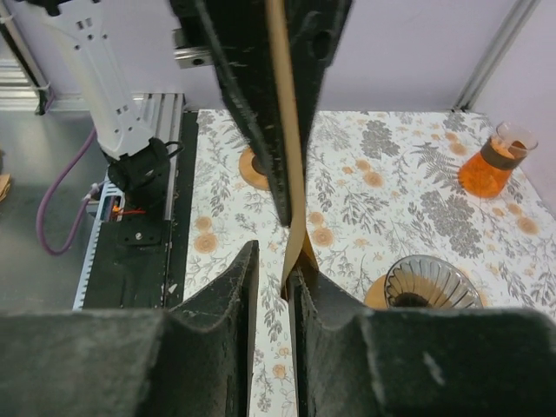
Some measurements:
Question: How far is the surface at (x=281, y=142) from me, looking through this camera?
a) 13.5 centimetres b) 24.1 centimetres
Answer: a

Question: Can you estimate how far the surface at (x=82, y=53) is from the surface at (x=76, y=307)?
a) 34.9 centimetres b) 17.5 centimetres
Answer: a

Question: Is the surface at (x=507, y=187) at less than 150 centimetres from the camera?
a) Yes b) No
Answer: a

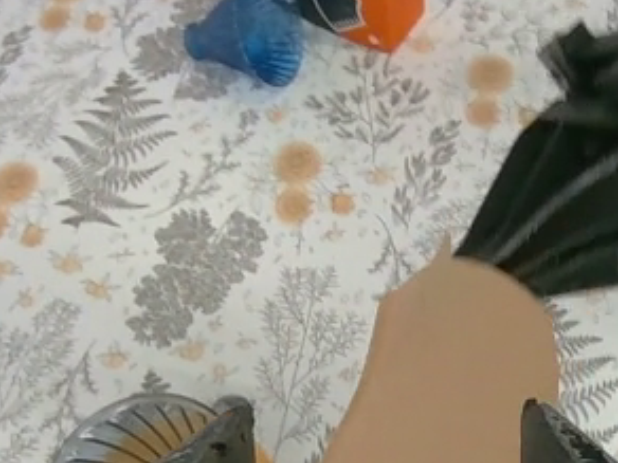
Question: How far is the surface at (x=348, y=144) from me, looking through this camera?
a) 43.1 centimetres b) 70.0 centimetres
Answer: b

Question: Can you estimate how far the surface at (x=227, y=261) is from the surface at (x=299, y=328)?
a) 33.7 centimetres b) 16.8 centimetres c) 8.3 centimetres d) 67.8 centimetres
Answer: c

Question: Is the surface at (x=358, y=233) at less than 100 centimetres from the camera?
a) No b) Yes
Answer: b

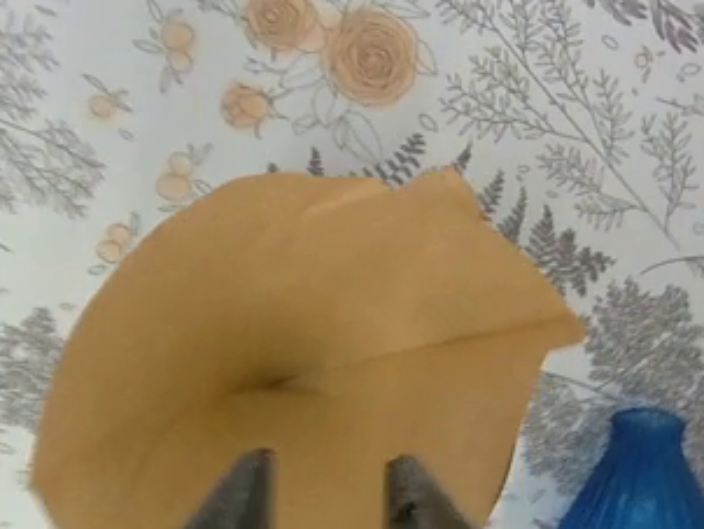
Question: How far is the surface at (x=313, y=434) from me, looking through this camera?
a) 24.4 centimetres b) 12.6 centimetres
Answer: a

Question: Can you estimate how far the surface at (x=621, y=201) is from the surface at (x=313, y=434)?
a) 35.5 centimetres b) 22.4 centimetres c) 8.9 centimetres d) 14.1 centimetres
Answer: b

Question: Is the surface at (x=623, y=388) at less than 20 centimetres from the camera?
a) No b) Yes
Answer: a

